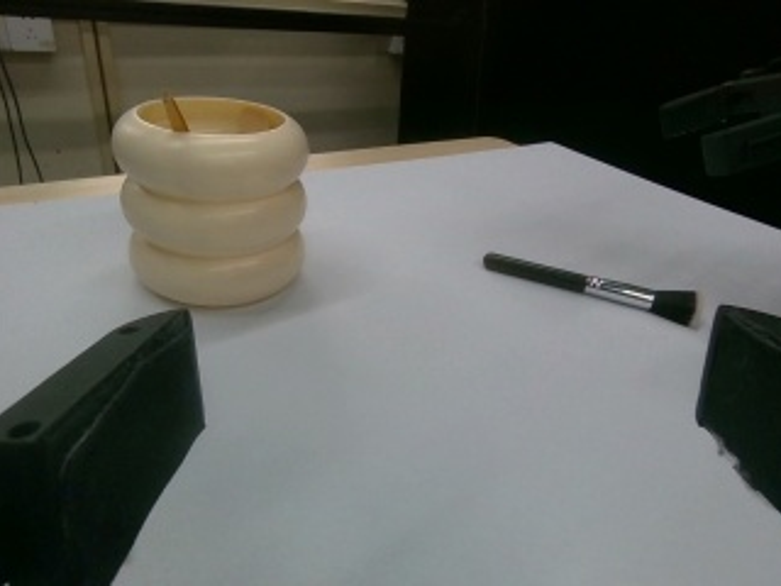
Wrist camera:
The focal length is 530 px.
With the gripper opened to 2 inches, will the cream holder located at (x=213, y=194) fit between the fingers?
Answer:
nope
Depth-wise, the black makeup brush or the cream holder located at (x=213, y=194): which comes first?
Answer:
Of the black makeup brush and the cream holder located at (x=213, y=194), the lower depth value goes to the cream holder.
